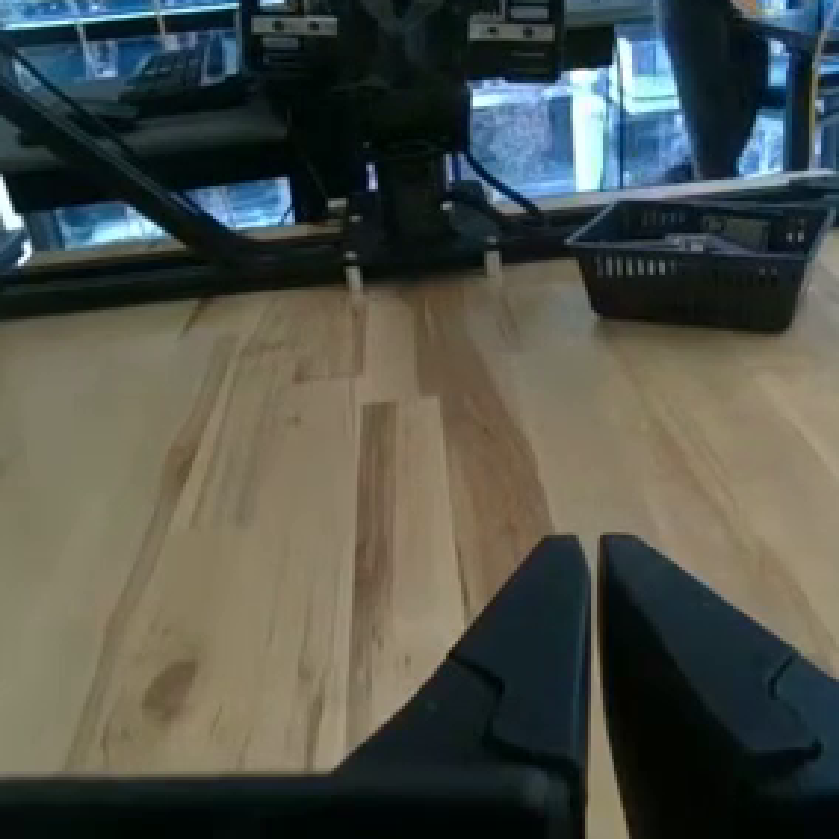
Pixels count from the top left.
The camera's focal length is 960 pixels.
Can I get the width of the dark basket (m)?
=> 0.140 m
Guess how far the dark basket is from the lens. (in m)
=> 0.610 m
